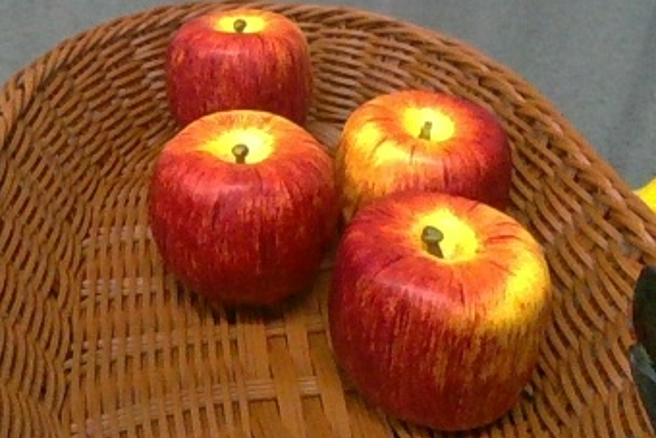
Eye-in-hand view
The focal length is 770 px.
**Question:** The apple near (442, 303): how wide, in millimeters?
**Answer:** Approximately 63 mm.

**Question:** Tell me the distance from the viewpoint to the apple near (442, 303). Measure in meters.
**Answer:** Maybe 0.217 m.

